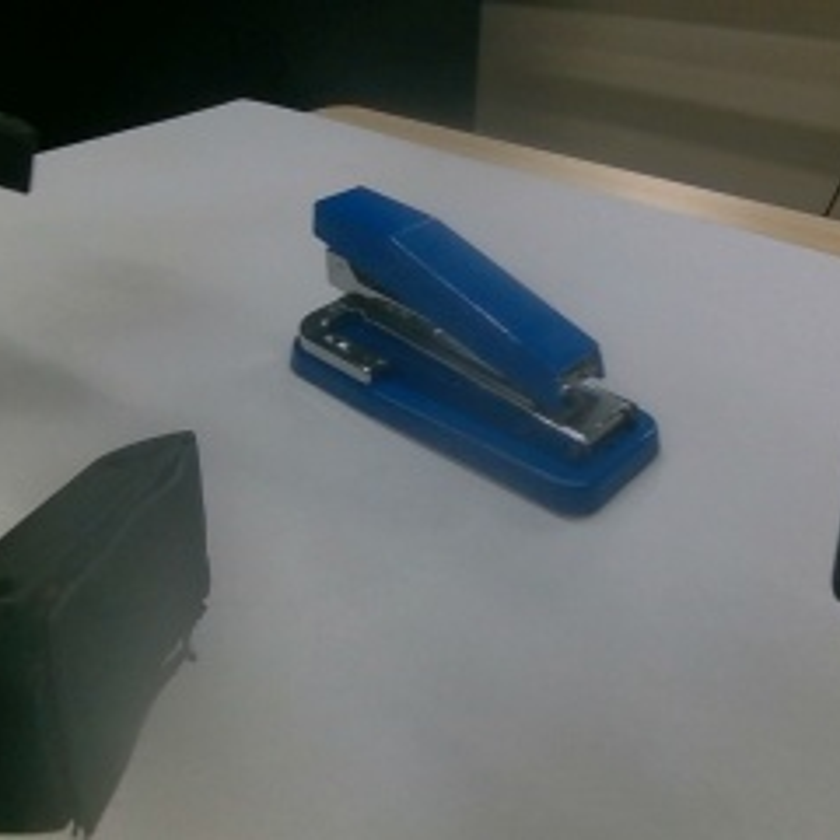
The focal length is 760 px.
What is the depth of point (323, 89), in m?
1.054
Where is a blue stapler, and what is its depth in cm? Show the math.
Position in the image: (439, 348)
Edges: (424, 440), (513, 277)
Apparent span = √((513 − 424)² + (440 − 277)²) = 186 px
Real span ≈ 5.8 cm
Distance from the camera = focal length × real span ÷ apparent span = 760 × 5.8 ÷ 186 = 23.7 cm
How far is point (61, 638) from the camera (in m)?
0.063
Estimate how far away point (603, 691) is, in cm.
17.2
